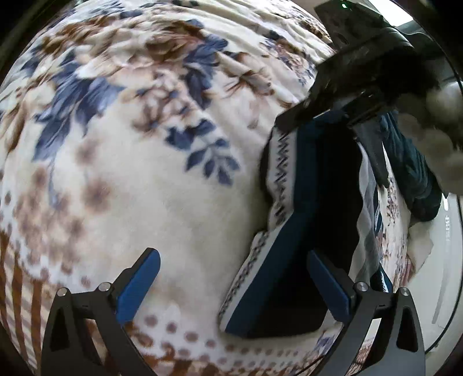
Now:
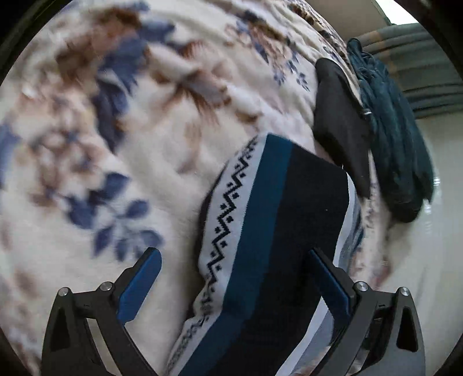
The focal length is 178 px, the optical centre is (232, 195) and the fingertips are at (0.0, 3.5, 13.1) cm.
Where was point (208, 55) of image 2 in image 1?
[254, 62]
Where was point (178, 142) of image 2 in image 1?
[246, 111]
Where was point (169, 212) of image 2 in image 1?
[242, 150]
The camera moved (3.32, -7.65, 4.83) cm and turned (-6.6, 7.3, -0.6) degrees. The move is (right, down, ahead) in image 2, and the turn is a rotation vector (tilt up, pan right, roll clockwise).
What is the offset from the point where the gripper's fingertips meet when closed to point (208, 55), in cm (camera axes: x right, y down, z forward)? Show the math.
Match in image 1: (254, 62)
Lens distortion: too large to triangulate
Depth by eye ~ 13.7 cm
Right of the camera ~ -2.4 cm
Down from the camera ~ -14.2 cm
From the fingertips = (right, down, depth) - fingertips = (-2.4, -14.2, 13.7) - (0.0, 3.5, 13.1) = (-2.4, -17.7, 0.6) cm
Between the fingers? no
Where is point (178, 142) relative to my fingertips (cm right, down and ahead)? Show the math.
Match in image 1: (246, 111)
Lens distortion: too large to triangulate
Depth by eye ~ 12.3 cm
Right of the camera ~ -4.0 cm
Down from the camera ~ -3.9 cm
From the fingertips = (right, down, depth) - fingertips = (-4.0, -3.9, 12.3) - (0.0, 3.5, 13.1) = (-4.0, -7.4, -0.8) cm
Between the fingers? no
